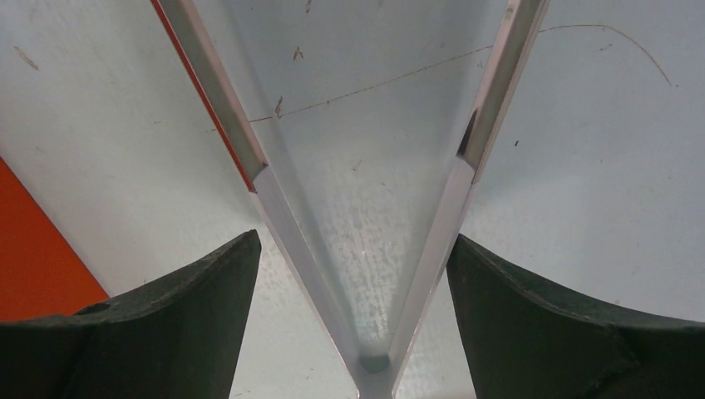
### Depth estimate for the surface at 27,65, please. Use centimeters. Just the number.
12.6

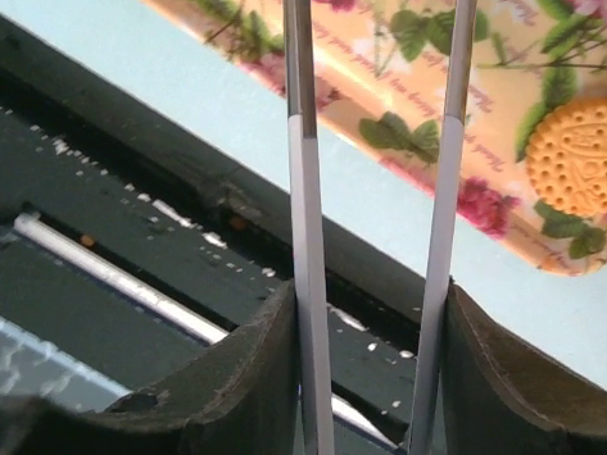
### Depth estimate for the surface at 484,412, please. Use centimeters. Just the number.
7.9

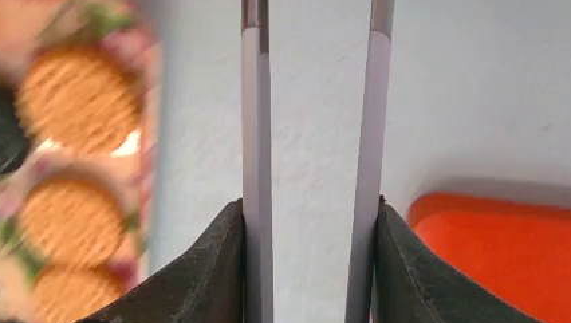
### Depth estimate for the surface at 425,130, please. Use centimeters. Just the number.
25.2

